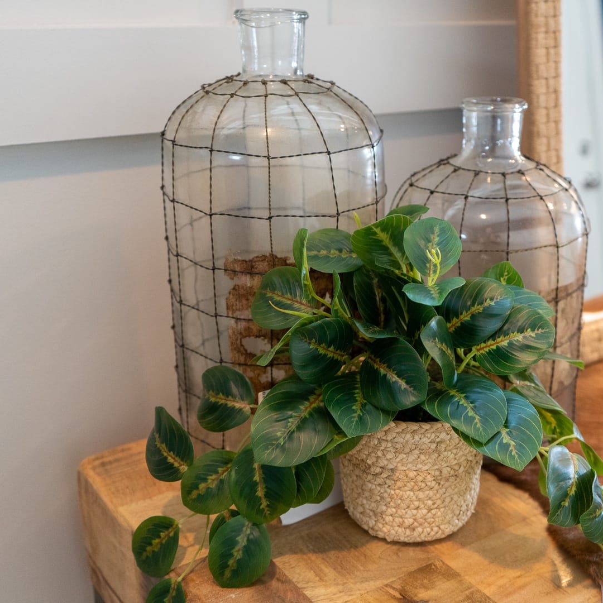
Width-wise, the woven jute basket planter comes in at 5 inches.
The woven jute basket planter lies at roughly 43 inches from the camera.
